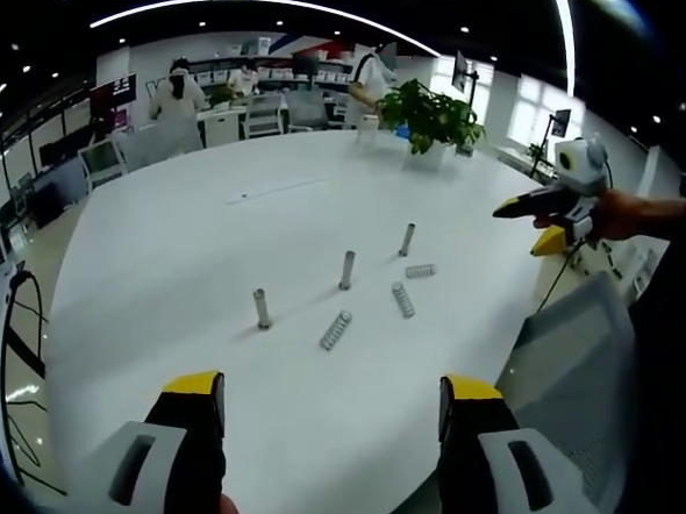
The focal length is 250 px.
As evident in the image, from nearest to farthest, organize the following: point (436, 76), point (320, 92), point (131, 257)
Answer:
point (131, 257) → point (320, 92) → point (436, 76)

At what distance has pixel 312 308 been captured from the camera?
301 millimetres

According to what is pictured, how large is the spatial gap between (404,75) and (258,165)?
6.416 meters

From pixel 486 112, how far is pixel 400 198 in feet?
18.049

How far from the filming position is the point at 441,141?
753mm

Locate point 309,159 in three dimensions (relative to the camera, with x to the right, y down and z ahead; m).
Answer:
(-0.109, -0.326, 0.775)

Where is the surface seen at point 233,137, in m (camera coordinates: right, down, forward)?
(-1.272, -1.408, 2.435)

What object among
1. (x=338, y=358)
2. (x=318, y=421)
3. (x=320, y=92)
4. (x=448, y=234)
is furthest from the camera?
(x=320, y=92)

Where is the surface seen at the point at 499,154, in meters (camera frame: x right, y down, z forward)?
(2.164, -1.439, 2.689)

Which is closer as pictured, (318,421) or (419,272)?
(318,421)

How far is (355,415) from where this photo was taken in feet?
0.661

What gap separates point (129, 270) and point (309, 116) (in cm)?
218.4

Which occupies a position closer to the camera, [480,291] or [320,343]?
[320,343]

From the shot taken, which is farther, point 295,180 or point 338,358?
point 295,180

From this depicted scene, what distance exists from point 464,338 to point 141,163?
4.315 ft

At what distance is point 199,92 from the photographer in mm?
1714

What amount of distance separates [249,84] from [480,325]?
4586 millimetres

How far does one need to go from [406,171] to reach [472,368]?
0.693m

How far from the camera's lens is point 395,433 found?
18.9 centimetres

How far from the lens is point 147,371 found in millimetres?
190

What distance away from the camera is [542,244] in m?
0.198

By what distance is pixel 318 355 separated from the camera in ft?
0.825

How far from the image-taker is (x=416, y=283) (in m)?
0.359
